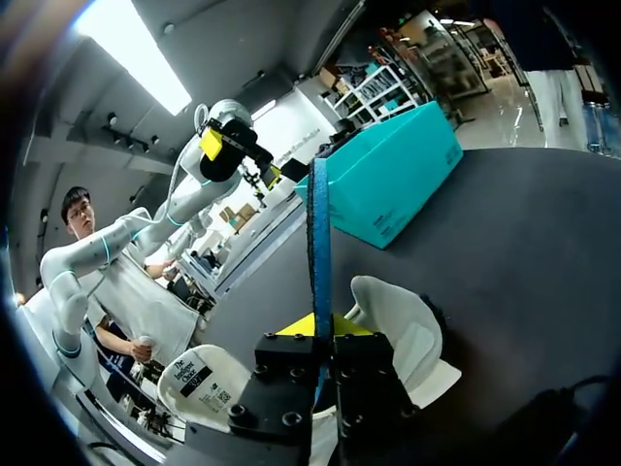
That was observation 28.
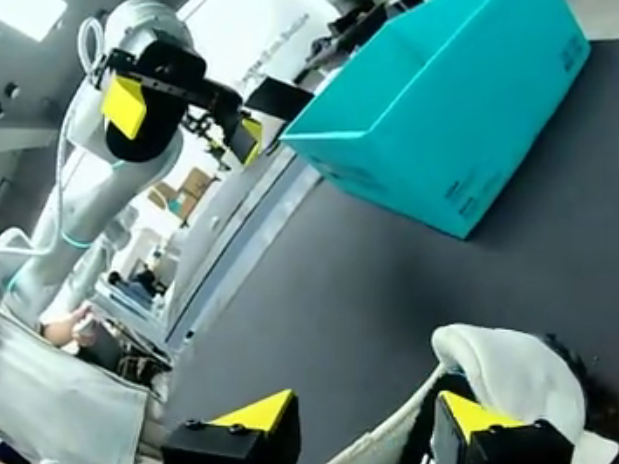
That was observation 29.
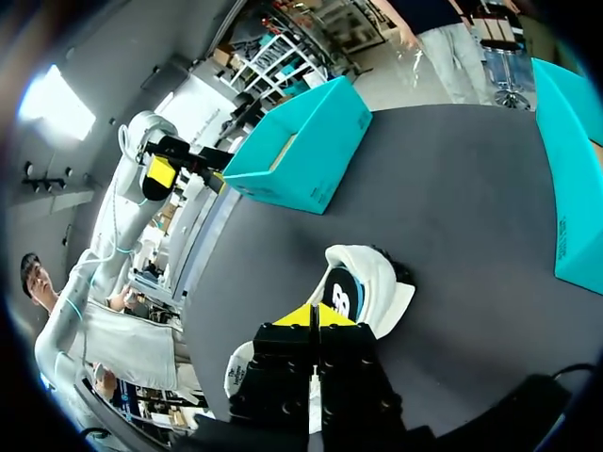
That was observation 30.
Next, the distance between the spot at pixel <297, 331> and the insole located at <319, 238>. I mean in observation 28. About 5.0 centimeters.
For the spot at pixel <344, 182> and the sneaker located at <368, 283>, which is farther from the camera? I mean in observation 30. The spot at pixel <344, 182> sits farther back.
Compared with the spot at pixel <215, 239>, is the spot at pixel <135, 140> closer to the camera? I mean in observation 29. Yes.
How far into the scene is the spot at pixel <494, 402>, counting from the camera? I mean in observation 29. I'd estimate 10.1 centimeters.
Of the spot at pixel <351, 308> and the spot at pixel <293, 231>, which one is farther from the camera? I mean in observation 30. The spot at pixel <293, 231>, I'd say.
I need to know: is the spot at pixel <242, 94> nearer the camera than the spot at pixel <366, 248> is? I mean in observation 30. No.
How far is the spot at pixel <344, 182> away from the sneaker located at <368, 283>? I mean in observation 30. roughly 26.8 centimeters
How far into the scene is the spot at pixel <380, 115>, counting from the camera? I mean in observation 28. Its depth is about 339.6 centimeters.
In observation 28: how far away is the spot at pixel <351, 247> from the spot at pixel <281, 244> Around 43.0 centimeters.
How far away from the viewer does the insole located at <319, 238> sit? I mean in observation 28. The depth is 8.1 centimeters.
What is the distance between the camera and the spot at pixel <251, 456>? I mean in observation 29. About 7.2 centimeters.
